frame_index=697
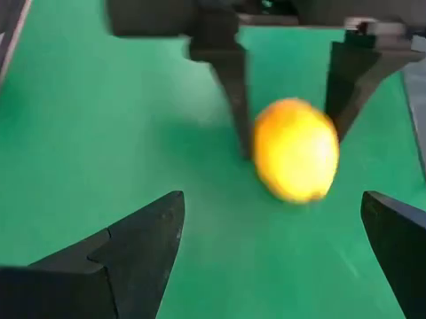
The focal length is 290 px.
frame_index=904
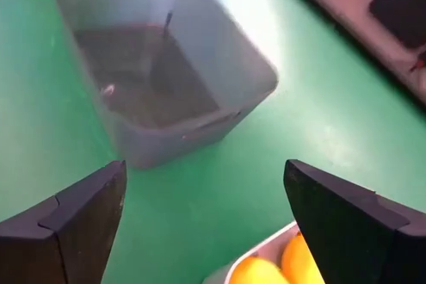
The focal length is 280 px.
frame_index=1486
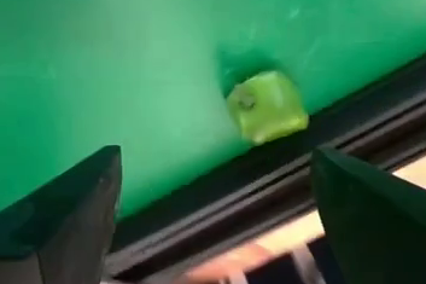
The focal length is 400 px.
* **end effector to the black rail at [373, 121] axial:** 0.09 metres
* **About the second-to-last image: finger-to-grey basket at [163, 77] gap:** 0.21 metres
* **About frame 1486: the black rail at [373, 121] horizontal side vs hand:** right
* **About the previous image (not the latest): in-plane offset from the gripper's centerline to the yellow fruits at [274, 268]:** right 0.05 metres and down 0.09 metres
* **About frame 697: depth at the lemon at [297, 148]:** 0.15 metres
